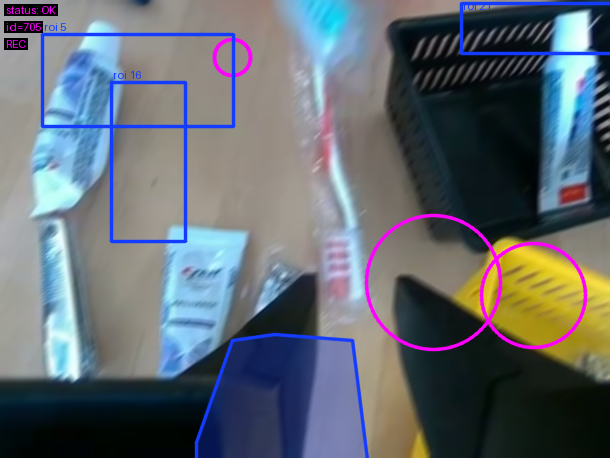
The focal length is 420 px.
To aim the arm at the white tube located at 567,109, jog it 11.7 cm right and 3.5 cm up.
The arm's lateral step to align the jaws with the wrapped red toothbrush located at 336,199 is 0.3 cm left.
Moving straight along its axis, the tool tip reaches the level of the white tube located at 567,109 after 12.7 cm.
